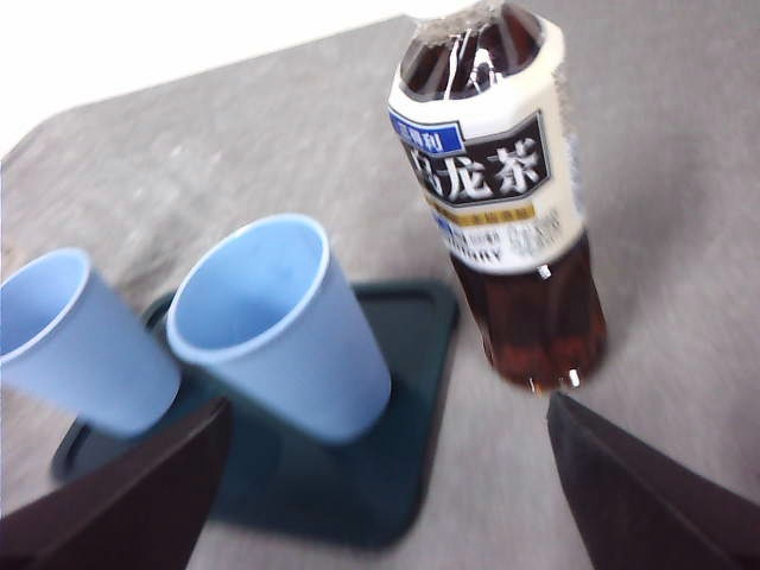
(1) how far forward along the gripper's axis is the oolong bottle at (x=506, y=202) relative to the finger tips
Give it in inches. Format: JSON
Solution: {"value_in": 2.8}
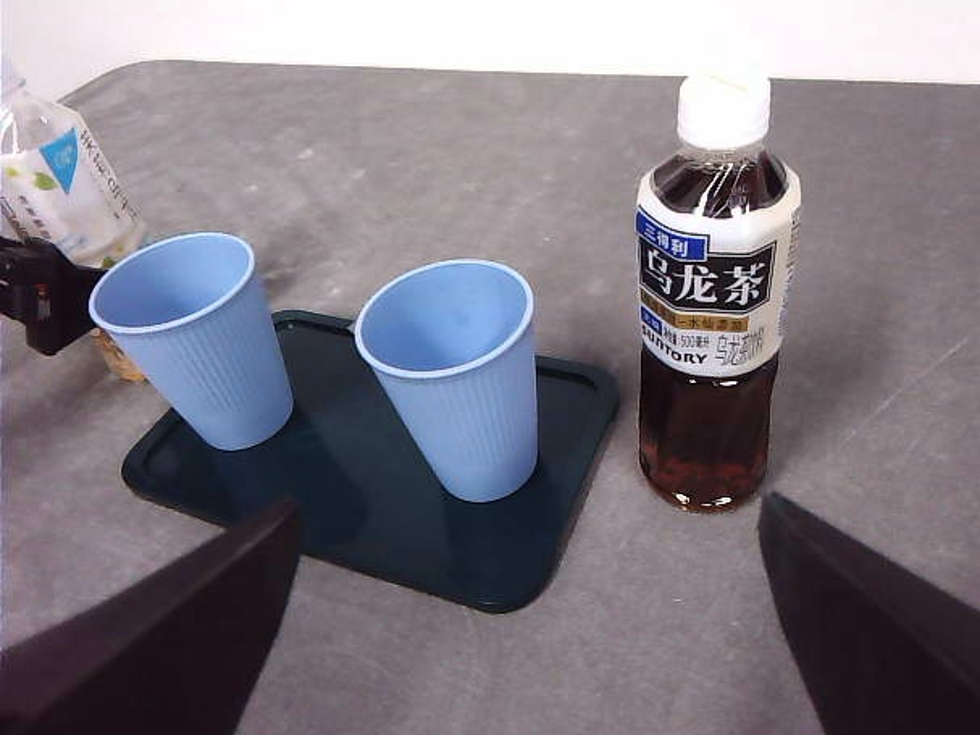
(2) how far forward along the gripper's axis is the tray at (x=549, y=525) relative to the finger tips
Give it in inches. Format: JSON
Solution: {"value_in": 8.1}
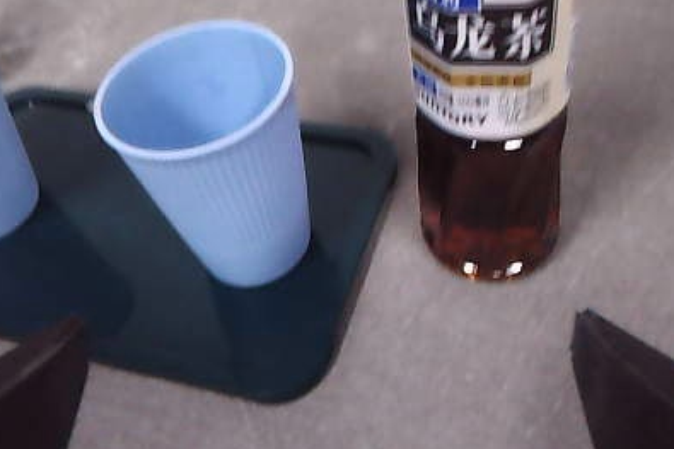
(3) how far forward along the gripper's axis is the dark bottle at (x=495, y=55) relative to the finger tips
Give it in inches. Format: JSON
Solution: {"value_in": 5.8}
